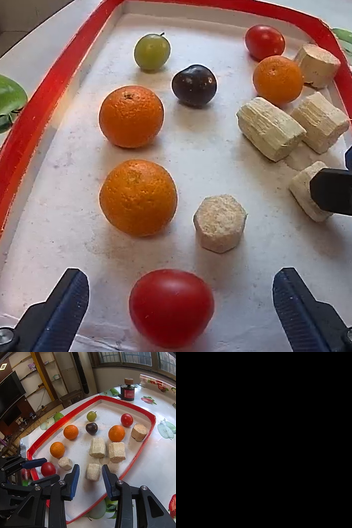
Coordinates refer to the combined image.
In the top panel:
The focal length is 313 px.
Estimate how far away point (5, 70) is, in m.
0.19
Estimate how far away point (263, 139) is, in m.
0.17
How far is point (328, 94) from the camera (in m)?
0.23
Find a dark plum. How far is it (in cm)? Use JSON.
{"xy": [194, 85], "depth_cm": 18.6}
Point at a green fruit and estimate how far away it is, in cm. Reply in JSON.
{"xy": [151, 50], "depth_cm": 20.5}
